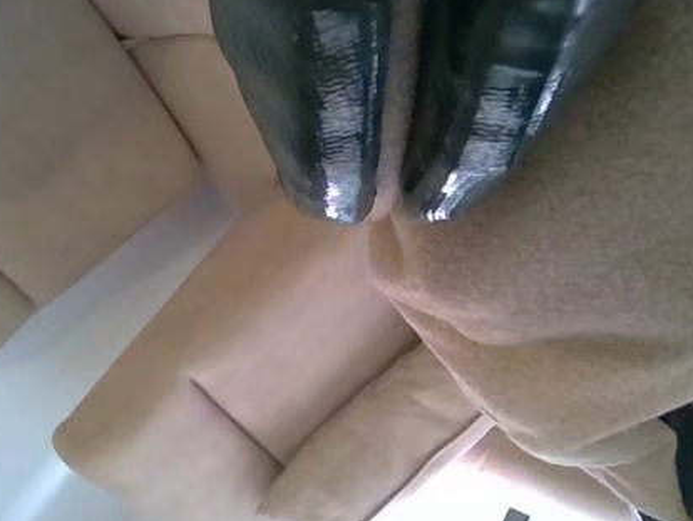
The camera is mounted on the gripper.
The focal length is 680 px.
How far does the pillow fabric at (658,262) lie from the point of view of this shot? Round it.
Answer: Roughly 10 centimeters.
What's the depth to the point at (384,382)? Round it.
Answer: Roughly 90 centimeters.
From where this photo was taken, how far away is the point at (66,148)? Round it.
Answer: Roughly 101 centimeters.
How far off is the pillow fabric at (658,262) from the point at (360,479)? Round it.
Answer: Roughly 83 centimeters.
Estimate the distance between the camera and the point at (360,479). Round it.
Answer: Roughly 88 centimeters.
What's the range from the camera to the point at (149,369)? Round it.
Answer: Roughly 85 centimeters.
